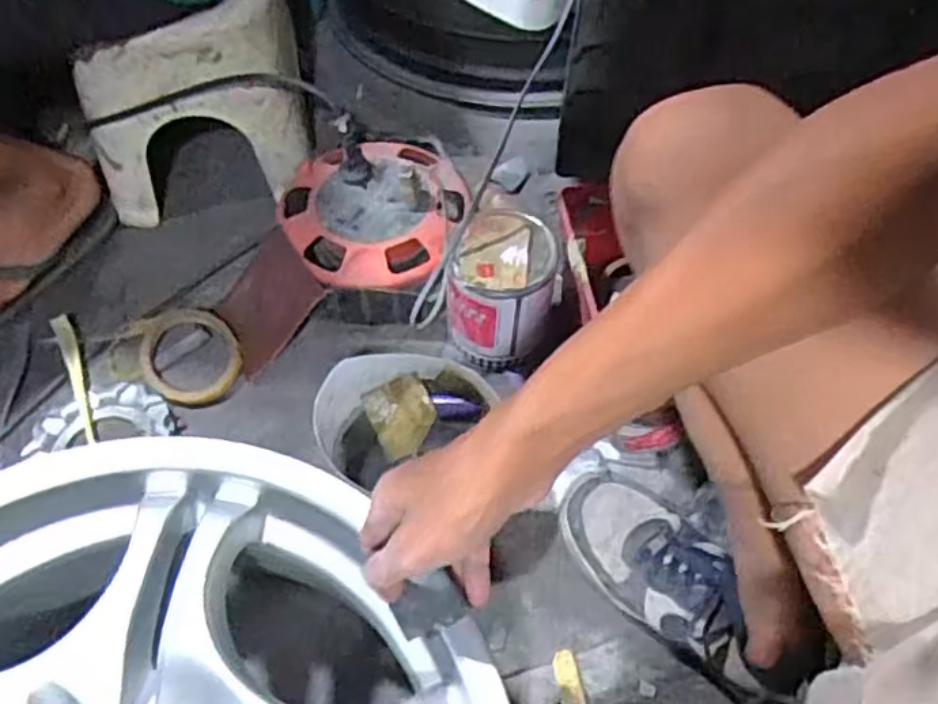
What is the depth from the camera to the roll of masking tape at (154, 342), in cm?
79.1
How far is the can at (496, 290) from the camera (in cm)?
78.0
